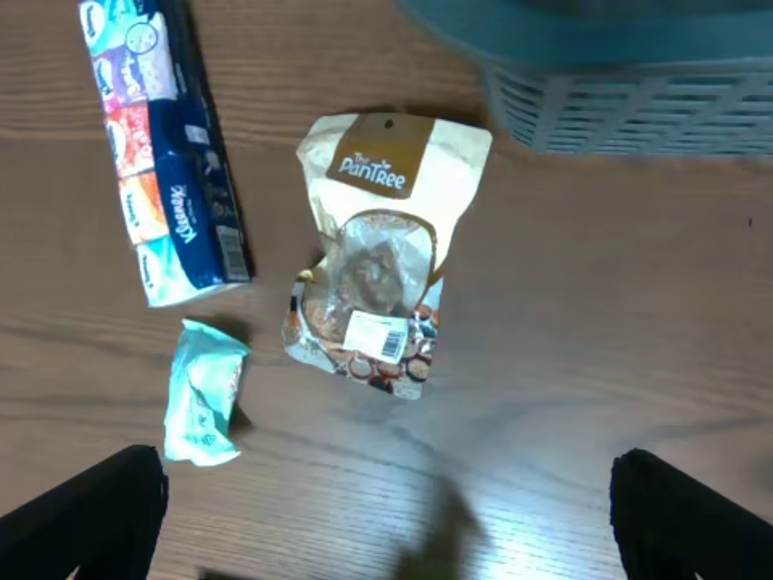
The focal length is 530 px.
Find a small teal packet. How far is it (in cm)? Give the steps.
Position in the image: (211, 353)
Edge pixels: (199, 464), (212, 328)
Apparent span = √((212 - 199)² + (464 - 328)²) = 137 px
True span ≈ 11.4 cm
Distance from the camera = focal length × true span / apparent span = 530 × 11.4 / 137 = 44.1 cm
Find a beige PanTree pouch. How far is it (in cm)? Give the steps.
Position in the image: (393, 166)
Edge pixels: (334, 372), (403, 114)
Apparent span = √((403 - 334)² + (372 - 114)²) = 267 px
True span ≈ 21.0 cm
Distance from the camera = focal length × true span / apparent span = 530 × 21.0 / 267 = 41.7 cm
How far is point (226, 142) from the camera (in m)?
0.467
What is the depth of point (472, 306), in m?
0.428
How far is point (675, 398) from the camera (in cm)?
40.1
